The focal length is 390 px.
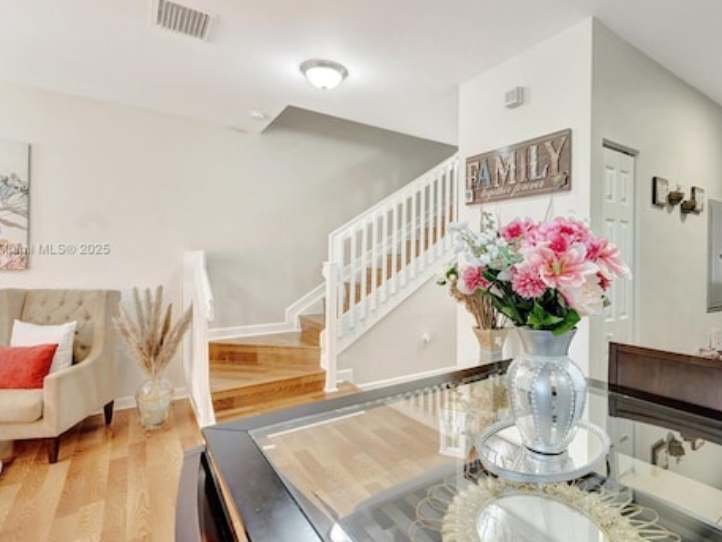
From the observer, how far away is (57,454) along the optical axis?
9.33 feet

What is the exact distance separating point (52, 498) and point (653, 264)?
148 inches

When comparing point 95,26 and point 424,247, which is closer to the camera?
point 95,26

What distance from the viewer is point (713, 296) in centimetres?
287

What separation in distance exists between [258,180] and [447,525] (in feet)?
12.8

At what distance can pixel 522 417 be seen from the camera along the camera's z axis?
3.24ft

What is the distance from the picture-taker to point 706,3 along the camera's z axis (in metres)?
1.72

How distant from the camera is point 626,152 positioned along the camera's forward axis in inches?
85.6

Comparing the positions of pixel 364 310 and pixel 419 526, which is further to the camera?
pixel 364 310

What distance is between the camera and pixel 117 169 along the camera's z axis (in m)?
3.66

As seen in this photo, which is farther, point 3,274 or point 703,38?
point 3,274

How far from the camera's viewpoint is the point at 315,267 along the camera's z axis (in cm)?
453

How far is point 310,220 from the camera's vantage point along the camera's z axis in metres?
4.46

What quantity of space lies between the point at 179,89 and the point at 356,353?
2546 millimetres

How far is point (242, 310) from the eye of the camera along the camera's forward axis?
4.20m

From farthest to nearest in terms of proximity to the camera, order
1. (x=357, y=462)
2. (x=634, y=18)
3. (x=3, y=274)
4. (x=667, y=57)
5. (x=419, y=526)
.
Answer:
(x=3, y=274)
(x=667, y=57)
(x=634, y=18)
(x=357, y=462)
(x=419, y=526)

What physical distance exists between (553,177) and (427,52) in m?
1.13

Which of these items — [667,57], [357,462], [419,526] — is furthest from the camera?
[667,57]

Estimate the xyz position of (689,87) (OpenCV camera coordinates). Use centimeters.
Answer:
(245, -136, 255)

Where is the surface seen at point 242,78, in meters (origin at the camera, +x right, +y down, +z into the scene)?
(-0.82, -1.40, 2.90)

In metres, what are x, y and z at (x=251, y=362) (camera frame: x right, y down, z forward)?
(-0.93, 0.81, 3.75)

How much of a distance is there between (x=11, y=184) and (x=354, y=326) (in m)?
2.83

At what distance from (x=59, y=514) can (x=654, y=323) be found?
355 cm
